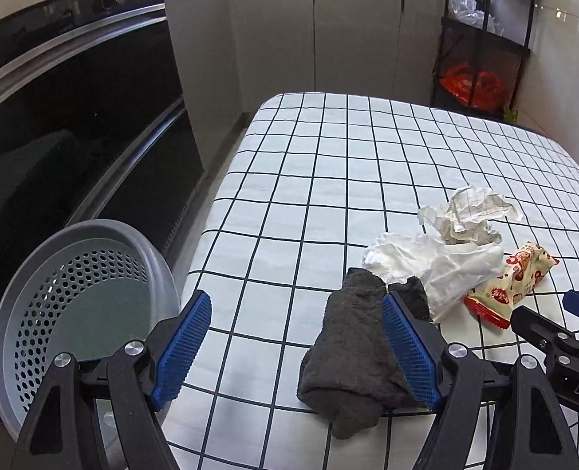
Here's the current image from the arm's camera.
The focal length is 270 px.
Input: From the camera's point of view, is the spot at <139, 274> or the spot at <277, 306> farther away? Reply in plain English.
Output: Seen from the camera, of the spot at <277, 306> and the spot at <139, 274> the further one is the spot at <139, 274>.
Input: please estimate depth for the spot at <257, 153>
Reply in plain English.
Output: The camera's distance to the spot at <257, 153> comes out to 33.9 cm.
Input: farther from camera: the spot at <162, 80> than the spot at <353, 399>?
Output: yes
